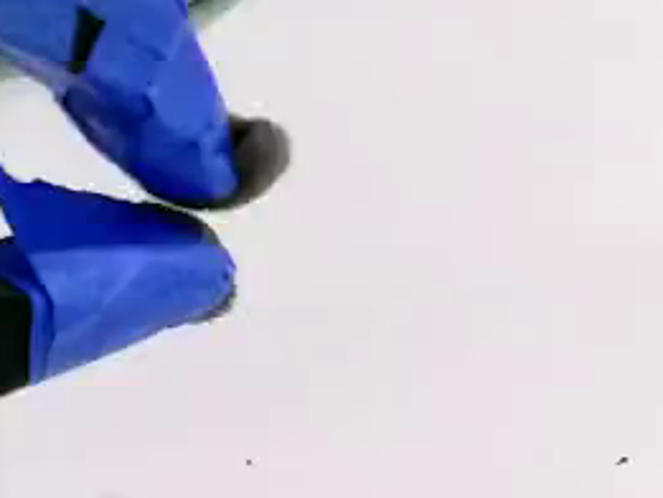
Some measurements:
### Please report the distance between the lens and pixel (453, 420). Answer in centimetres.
16.1 centimetres

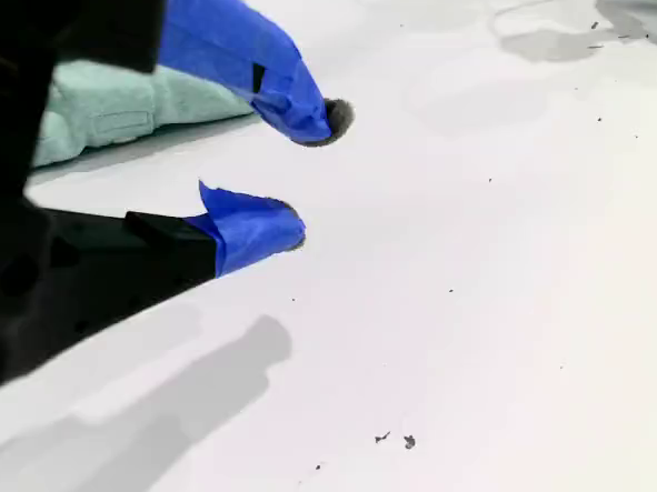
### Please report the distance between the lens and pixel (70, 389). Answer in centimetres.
13.8 centimetres

